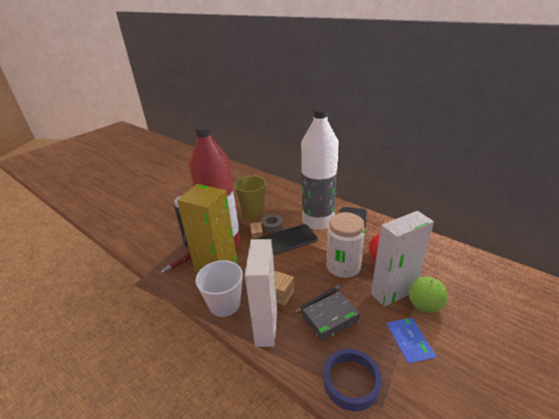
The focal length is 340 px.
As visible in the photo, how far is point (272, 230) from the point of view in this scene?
91.6cm

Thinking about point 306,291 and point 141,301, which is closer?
point 306,291

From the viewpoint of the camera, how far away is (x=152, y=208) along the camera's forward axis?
1.05 m

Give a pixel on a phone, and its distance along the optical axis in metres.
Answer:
[291,238], 0.884 metres

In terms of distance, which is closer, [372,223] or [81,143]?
[372,223]

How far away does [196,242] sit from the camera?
0.74 m

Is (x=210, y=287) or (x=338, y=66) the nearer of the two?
(x=210, y=287)

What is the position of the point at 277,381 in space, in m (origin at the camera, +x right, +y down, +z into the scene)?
(-0.004, 0.296, 0.592)

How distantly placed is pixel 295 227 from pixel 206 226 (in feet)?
0.97

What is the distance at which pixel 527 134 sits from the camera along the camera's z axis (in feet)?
2.53

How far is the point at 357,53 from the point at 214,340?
121.0 centimetres

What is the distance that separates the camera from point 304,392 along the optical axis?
1.865ft

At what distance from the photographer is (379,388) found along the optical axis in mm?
543

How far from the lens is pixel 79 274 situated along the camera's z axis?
6.000 feet

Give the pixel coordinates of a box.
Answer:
(330, 316)

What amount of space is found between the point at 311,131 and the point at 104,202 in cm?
70.8

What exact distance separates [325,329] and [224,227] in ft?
0.96

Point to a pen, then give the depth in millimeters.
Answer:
(318, 298), 717 millimeters

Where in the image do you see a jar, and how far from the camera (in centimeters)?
[345,244], 71.4 centimeters

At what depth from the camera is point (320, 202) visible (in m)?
0.87

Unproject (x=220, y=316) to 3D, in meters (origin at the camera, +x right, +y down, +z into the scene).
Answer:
(-0.120, 0.217, 0.701)
